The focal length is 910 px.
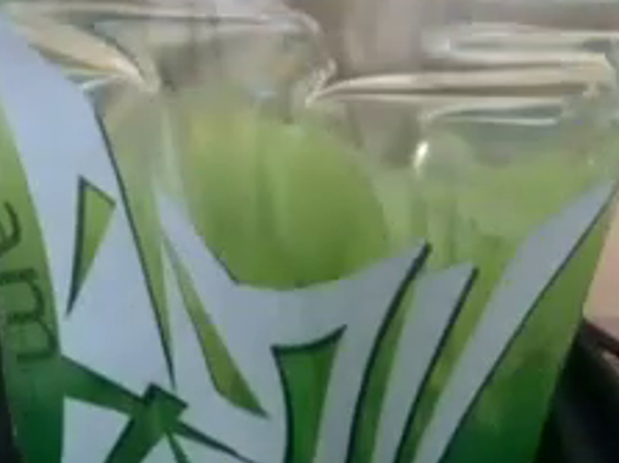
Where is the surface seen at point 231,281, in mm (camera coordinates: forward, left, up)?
(72, 6, -4)

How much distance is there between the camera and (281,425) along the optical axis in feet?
0.246

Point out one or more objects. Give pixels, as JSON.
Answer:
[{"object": "green-labelled bottle", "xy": [290, 281]}]

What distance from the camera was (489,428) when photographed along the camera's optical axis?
0.270ft

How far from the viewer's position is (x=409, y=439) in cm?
7.8

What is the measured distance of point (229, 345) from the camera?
0.239 feet

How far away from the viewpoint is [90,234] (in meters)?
0.073

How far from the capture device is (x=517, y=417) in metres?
0.085

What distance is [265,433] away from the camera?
0.246ft

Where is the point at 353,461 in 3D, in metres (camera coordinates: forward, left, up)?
(0.077, -0.004, -0.020)

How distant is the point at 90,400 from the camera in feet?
0.251
